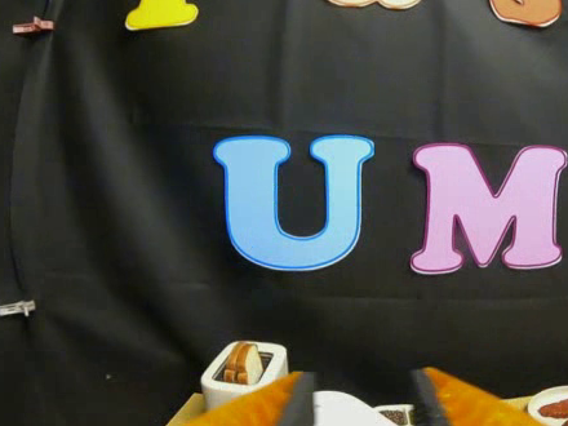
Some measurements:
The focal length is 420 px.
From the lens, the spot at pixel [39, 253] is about 87 cm away.
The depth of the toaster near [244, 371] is 67 cm.
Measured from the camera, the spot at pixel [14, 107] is 82 cm away.
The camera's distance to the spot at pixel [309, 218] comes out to 83 cm.
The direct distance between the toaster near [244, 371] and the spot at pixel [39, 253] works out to 59 cm.
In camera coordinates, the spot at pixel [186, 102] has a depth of 85 cm.
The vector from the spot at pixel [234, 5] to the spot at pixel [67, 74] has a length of 45 cm.
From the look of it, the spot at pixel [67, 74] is 86 cm from the camera.
